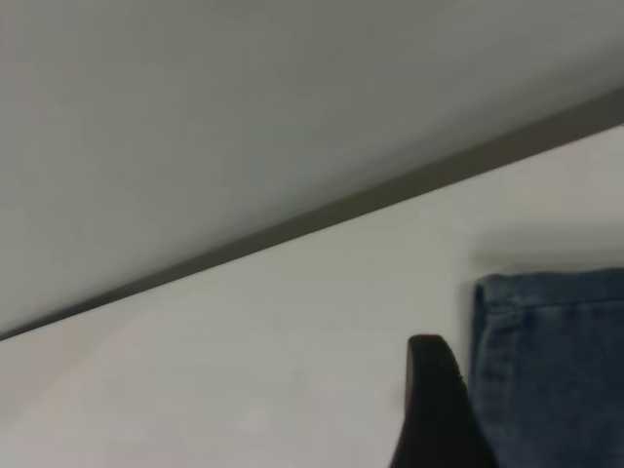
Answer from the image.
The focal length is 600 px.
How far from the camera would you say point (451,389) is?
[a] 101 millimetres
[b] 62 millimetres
a
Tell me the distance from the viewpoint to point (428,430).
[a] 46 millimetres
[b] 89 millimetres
b
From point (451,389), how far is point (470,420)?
8 millimetres
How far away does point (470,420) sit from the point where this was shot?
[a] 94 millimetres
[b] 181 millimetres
a
